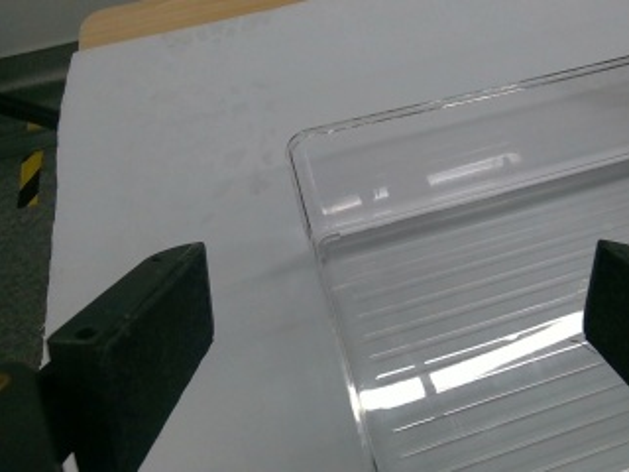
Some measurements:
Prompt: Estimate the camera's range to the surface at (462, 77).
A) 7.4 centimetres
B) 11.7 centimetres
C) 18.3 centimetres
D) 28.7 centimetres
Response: D

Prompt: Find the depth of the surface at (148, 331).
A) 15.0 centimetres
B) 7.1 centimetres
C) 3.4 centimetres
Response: B

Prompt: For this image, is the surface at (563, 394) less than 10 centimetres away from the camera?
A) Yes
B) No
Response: B

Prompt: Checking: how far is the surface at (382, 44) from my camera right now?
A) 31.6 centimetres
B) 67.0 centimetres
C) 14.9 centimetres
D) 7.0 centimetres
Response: A

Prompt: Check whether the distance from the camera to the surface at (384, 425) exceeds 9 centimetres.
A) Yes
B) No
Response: A

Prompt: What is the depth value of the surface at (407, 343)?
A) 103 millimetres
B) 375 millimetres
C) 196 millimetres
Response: C

